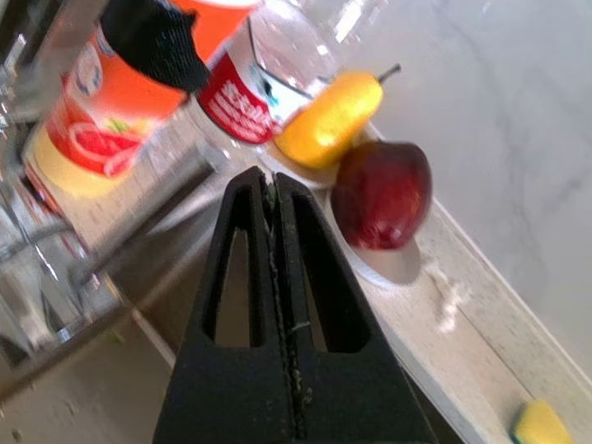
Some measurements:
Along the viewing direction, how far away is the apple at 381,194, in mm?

~390 mm

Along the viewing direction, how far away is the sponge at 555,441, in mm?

~399 mm

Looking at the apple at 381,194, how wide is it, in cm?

~7.4 cm

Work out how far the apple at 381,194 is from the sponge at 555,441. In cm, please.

~23.2 cm

